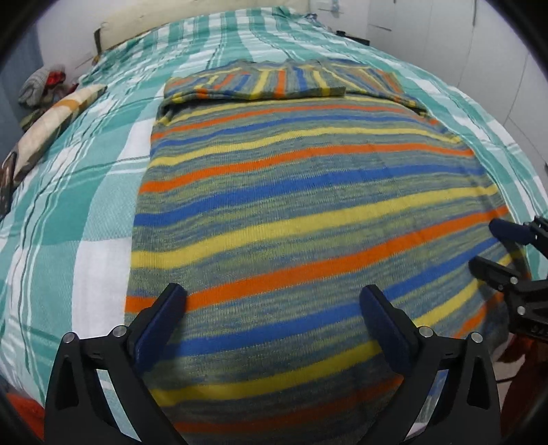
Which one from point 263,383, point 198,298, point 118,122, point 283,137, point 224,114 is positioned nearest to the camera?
point 263,383

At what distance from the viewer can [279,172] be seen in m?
0.138

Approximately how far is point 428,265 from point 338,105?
184 mm

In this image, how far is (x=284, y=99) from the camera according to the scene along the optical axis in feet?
0.673

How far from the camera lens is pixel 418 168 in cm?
14.0

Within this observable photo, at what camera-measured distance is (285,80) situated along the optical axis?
23.2 centimetres

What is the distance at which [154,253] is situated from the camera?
0.355ft

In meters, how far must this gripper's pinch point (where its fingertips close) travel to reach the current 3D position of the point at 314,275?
0.038

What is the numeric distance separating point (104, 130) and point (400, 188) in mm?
352

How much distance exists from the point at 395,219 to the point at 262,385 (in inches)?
4.68

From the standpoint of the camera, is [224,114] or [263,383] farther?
[224,114]

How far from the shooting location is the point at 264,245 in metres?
0.110

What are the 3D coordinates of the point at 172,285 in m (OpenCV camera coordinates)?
(-0.049, 0.030, 0.094)

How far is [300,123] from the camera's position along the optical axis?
0.565 ft

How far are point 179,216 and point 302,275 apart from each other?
0.079 metres

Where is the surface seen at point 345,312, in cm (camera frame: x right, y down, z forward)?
(3.6, 4.1, 9.2)

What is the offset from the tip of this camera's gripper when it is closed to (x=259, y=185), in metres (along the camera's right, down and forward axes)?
(-0.007, -0.061, 0.001)

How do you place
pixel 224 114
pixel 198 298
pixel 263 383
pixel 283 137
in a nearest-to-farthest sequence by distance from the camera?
pixel 263 383
pixel 198 298
pixel 283 137
pixel 224 114

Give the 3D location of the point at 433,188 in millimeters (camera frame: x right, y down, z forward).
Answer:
(129, -30, 130)

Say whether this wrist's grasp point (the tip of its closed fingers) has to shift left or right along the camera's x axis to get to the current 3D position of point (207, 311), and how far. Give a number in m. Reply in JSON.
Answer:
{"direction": "left", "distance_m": 0.031}

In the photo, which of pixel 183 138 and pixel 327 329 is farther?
pixel 183 138

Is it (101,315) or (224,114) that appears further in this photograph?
(224,114)

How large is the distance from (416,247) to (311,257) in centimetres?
6.8

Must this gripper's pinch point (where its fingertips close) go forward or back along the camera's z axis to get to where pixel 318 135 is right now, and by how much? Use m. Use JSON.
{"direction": "forward", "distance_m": 0.030}

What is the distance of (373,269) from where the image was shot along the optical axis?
102mm

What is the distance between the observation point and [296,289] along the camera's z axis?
0.098 m

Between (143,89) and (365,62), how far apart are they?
48.0 centimetres
